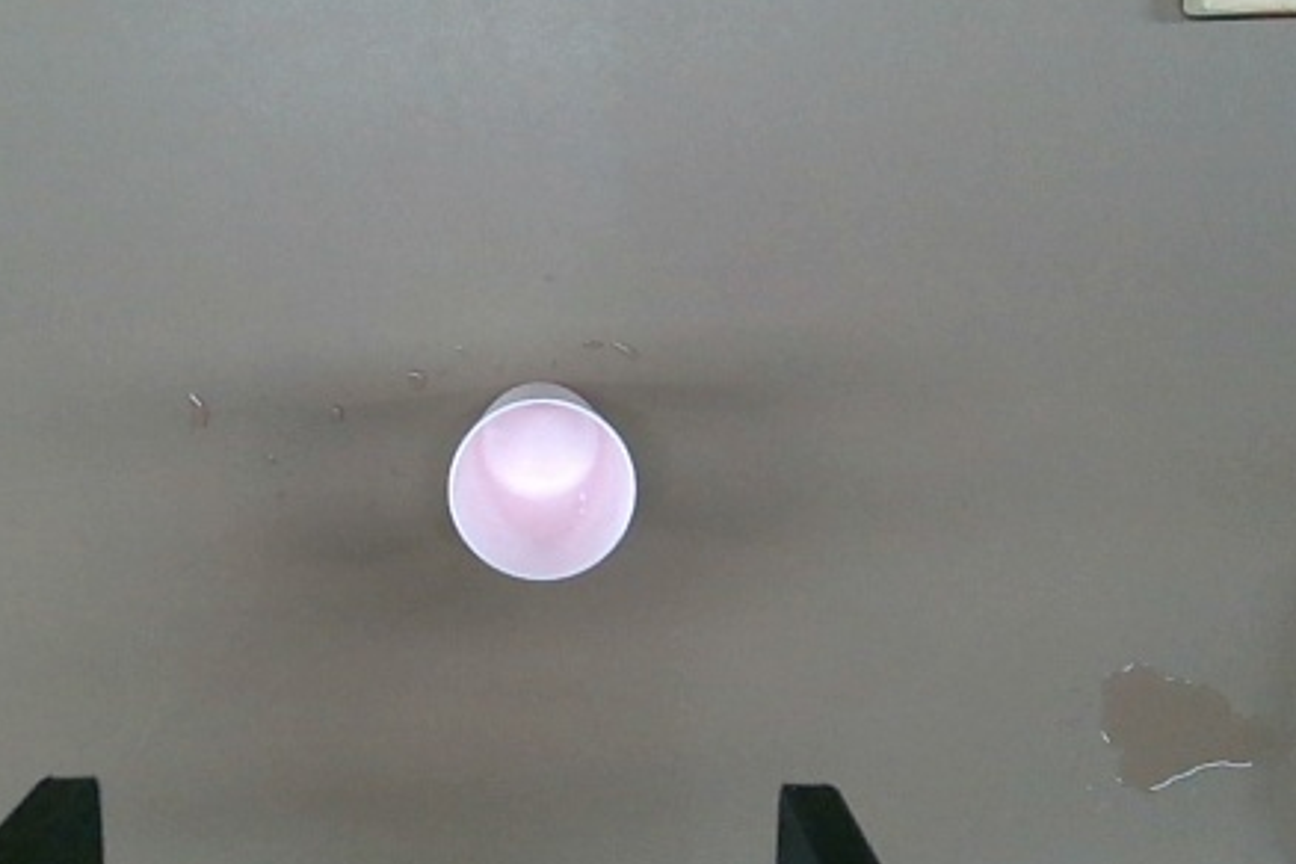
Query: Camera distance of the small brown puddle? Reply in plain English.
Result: 22.9 inches from the camera.
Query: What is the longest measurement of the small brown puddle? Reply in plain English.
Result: Somewhere around 3.1 inches.
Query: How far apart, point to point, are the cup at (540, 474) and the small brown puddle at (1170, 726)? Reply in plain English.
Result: Roughly 13.8 inches in a straight line.
